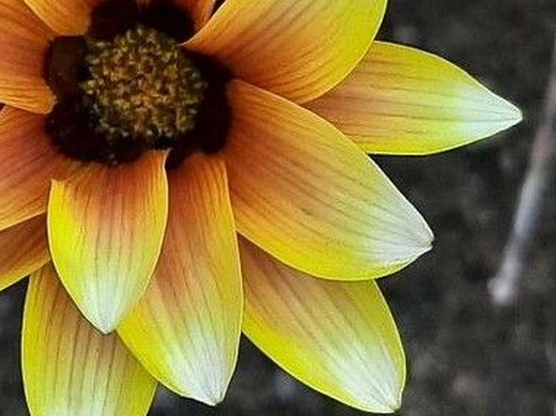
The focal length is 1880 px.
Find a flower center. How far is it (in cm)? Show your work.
Location: (134, 86)
Opposite edges: (45, 78), (226, 97)
Size in the image = √((226 - 45)² + (97 - 78)²) = 182 px
Physical size ≈ 1.7 cm
Distance = focal length × physical size / size in the image = 1880 × 1.7 / 182 = 17.6 cm
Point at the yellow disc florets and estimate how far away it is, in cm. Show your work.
Location: (142, 86)
Opposite edges: (86, 54), (196, 118)
Size in the image = √((196 - 86)² + (118 - 54)²) = 127 px
Physical size ≈ 1.2 cm
Distance = focal length × physical size / size in the image = 1880 × 1.2 / 127 = 17.8 cm
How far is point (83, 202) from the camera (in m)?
0.163
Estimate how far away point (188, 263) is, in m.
0.163
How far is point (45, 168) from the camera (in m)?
0.168
